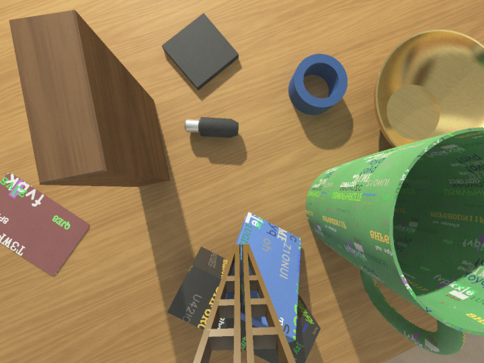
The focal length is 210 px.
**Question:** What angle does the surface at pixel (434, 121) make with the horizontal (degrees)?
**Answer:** 0

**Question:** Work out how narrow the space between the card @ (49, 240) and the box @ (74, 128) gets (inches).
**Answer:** 2.1

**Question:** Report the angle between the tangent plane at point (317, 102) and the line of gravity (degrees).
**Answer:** 90

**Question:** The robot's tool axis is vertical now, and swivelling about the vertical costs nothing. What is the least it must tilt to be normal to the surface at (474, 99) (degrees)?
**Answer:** 42

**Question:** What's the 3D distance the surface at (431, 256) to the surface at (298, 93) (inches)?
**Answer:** 6.2

